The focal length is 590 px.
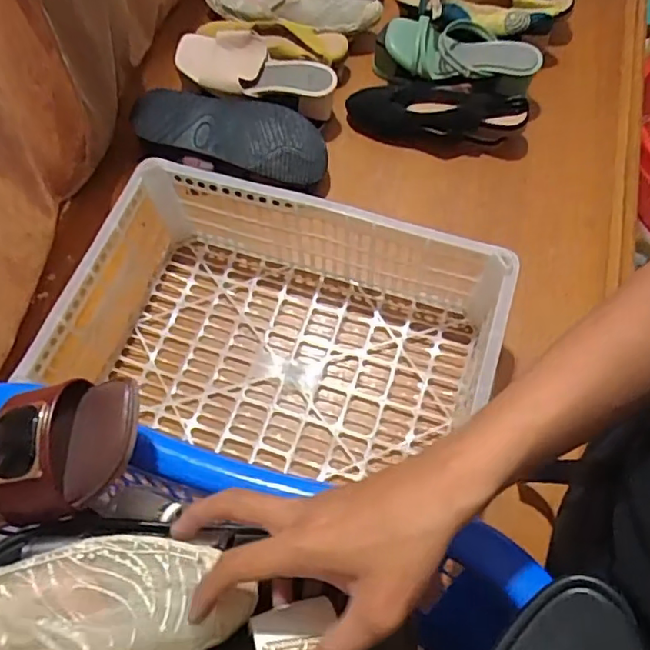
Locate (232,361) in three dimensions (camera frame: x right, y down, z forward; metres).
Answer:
(-0.112, 0.044, 0.716)

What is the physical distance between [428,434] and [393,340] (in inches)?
4.82

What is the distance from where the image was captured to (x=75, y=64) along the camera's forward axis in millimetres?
664

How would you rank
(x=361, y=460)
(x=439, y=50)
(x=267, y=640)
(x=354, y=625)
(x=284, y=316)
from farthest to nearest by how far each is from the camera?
1. (x=439, y=50)
2. (x=284, y=316)
3. (x=361, y=460)
4. (x=267, y=640)
5. (x=354, y=625)

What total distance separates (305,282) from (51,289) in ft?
1.088

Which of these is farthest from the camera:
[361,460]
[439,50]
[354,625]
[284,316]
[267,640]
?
[439,50]

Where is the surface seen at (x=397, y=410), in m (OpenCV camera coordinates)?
(0.085, 0.100, 0.683)

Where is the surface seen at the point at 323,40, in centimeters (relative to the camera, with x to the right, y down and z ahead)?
(-0.2, -41.4, 85.1)

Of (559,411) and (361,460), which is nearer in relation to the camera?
(559,411)

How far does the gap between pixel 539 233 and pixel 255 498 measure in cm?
60.6

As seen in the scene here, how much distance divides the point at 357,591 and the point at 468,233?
0.602 meters

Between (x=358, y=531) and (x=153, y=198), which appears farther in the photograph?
(x=153, y=198)

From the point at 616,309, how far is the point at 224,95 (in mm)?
632

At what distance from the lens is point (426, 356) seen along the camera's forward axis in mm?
703

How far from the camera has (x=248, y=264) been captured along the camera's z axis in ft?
2.508

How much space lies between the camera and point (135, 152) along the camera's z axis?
2.626 ft

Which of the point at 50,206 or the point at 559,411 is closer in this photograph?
the point at 559,411

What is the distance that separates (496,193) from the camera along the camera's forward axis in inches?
32.35

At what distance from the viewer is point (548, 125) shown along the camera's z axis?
0.837m

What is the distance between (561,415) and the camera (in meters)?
0.345

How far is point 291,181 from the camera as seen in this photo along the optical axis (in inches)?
31.13

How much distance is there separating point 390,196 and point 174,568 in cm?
60.5

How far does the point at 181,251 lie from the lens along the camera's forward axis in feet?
2.554
